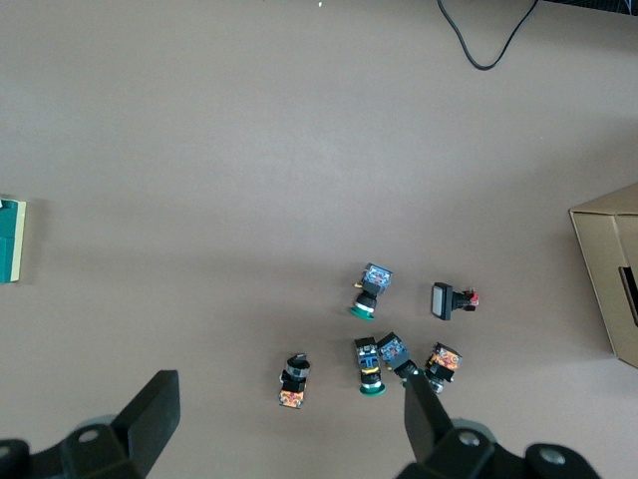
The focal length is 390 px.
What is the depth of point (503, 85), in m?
0.550
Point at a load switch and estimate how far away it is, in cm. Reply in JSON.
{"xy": [13, 241], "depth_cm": 55.1}
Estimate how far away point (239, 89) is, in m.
0.549
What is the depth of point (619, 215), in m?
0.469
